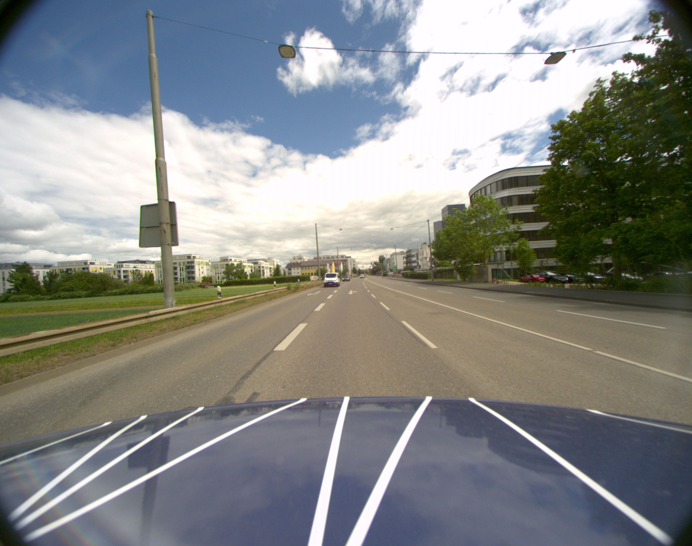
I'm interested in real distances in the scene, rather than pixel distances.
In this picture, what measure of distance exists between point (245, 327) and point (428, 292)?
15.4m

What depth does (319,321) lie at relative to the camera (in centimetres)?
896

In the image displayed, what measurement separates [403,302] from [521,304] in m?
5.64

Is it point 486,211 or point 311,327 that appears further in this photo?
point 486,211

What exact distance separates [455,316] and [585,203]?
19845 mm

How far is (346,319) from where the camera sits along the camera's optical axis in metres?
9.32

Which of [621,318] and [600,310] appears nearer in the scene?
[621,318]

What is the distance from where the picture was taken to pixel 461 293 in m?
18.6

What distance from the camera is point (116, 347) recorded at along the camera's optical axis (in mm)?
5311

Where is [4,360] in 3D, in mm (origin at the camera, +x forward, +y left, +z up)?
(4058, 5717, -1423)

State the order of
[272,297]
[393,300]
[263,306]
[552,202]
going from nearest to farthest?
[263,306] → [393,300] → [272,297] → [552,202]

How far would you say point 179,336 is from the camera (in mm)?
6886

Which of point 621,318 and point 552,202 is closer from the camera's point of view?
point 621,318

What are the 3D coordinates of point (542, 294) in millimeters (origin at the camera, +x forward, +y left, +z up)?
(14481, -11614, -1096)

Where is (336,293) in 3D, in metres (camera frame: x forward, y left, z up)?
(21.98, 0.98, -1.61)

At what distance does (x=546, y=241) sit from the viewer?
45.7 m

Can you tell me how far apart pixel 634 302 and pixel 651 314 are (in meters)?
2.30

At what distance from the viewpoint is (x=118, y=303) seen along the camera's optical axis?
44.3 meters

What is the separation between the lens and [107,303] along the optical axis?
45219 mm

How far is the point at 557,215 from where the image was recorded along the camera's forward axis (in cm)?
1757

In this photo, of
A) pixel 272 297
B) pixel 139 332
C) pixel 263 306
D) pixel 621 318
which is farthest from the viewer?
pixel 272 297

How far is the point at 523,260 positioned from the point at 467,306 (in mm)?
34834

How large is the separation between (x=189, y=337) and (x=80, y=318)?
2633cm
